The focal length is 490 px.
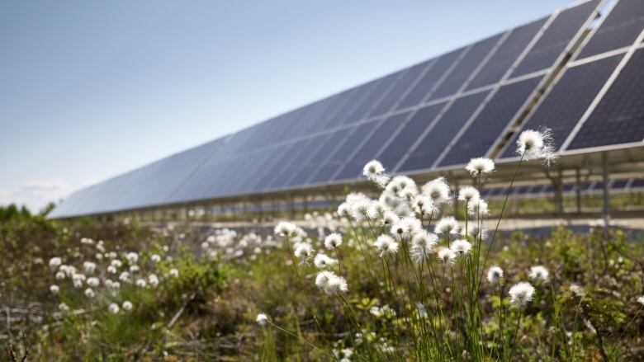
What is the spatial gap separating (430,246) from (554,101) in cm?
887

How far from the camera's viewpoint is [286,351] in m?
4.30

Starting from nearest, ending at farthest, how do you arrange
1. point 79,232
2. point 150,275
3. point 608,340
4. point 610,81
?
point 608,340 → point 150,275 → point 610,81 → point 79,232

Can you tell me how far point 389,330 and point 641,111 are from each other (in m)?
6.33

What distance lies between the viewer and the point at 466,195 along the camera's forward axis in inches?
97.7

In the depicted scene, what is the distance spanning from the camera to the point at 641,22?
33.4 feet

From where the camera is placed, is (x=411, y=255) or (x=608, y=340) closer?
(x=411, y=255)

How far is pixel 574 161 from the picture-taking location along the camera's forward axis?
33.9 ft

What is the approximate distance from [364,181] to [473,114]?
3057 millimetres

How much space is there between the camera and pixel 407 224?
2326 mm

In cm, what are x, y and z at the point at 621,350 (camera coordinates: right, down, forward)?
(218, 124, 358)

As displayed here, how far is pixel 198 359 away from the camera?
4508 millimetres

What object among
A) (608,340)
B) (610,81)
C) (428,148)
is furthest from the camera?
(428,148)

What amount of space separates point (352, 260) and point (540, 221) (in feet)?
28.0

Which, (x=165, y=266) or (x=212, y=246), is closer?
(x=165, y=266)

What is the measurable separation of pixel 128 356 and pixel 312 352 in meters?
1.79

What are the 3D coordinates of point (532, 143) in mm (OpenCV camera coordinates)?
(928, -168, 2178)

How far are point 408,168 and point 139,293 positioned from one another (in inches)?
265

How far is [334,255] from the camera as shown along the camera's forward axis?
7559mm

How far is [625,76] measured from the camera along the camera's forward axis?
9.12m

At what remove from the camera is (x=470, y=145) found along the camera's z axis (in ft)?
33.7

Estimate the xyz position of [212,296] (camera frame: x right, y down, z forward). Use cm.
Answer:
(-139, 147, 625)

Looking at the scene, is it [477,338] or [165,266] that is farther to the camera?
[165,266]
